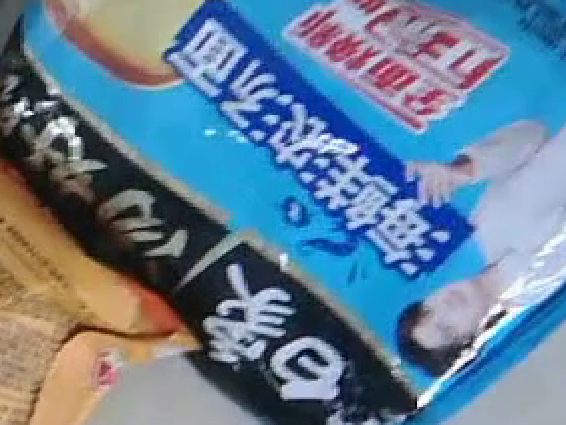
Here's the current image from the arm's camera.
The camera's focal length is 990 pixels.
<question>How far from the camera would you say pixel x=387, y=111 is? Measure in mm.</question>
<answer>240 millimetres</answer>
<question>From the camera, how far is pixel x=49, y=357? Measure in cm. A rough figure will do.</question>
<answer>25 centimetres</answer>
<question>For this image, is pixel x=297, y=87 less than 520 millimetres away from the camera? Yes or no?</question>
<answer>Yes</answer>
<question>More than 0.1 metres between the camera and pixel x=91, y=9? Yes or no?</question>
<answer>Yes</answer>
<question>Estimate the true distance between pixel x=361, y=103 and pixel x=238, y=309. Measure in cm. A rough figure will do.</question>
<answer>6 centimetres</answer>
